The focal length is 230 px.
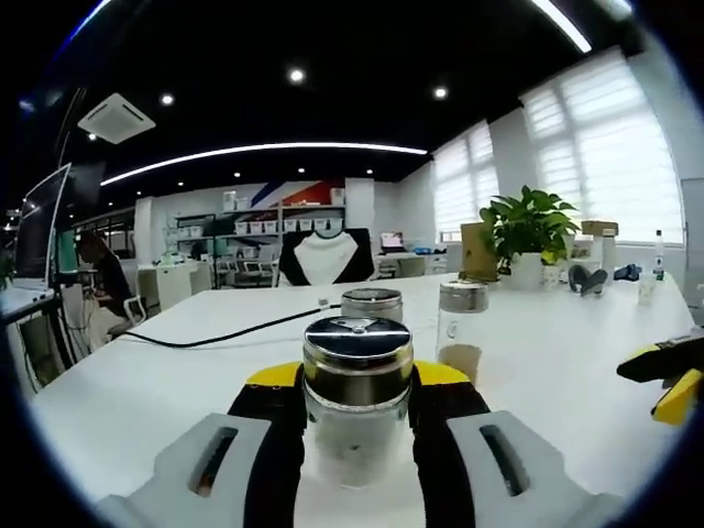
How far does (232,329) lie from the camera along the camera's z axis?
1.396ft

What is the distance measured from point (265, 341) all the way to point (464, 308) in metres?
0.34

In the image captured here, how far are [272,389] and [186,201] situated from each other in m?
5.92

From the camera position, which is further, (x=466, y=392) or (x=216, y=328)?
(x=216, y=328)

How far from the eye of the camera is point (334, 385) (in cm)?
7.6

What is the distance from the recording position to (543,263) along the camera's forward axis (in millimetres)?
589

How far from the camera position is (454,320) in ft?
0.68

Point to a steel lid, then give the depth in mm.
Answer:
(358, 374), 75 mm

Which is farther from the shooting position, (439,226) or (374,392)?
(439,226)

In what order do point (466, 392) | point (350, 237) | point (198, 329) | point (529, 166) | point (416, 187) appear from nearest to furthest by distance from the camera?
1. point (466, 392)
2. point (198, 329)
3. point (350, 237)
4. point (529, 166)
5. point (416, 187)

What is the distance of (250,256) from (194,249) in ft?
4.62

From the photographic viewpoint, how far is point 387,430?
3.19 inches

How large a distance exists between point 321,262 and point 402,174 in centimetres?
461.7

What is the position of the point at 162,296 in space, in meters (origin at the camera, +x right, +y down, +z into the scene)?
(-2.696, 0.471, 2.282)

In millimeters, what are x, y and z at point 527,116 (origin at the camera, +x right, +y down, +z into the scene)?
(1941, -1686, 1731)

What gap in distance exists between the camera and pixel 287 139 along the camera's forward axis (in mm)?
3624

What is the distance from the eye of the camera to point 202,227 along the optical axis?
10.425ft

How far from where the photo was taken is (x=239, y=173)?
4650 mm
